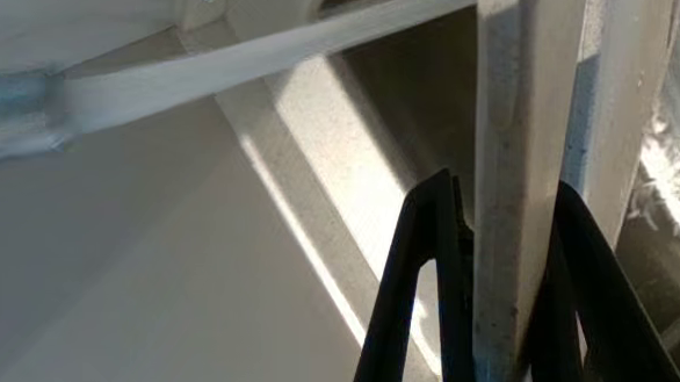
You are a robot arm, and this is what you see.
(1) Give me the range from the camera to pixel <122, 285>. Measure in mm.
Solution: I'd say 698 millimeters.
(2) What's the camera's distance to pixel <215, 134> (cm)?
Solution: Close to 75.0 centimeters.
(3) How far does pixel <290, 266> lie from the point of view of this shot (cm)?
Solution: Maybe 74.6 centimeters.
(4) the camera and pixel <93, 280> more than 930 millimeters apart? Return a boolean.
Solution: false
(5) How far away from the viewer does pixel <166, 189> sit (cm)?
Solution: It's about 73.3 centimeters away.
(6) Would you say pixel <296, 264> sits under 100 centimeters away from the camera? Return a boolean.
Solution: true
